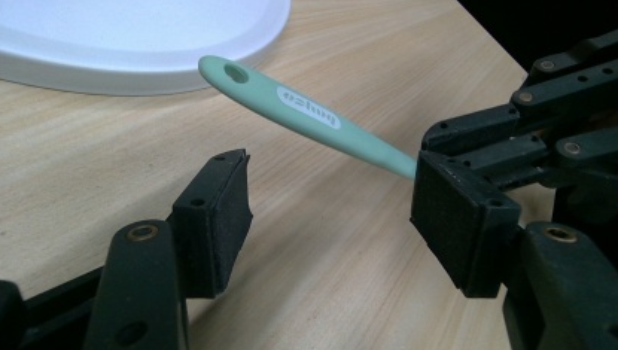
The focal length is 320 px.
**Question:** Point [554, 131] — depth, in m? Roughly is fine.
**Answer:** ~0.15 meters

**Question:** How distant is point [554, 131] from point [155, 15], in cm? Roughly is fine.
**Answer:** ~18 centimeters

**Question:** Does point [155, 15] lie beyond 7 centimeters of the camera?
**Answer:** Yep

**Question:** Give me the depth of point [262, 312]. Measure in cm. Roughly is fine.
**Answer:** ~11 centimeters

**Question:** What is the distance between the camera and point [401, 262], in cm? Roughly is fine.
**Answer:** ~15 centimeters

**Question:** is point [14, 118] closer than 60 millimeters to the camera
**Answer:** Nope

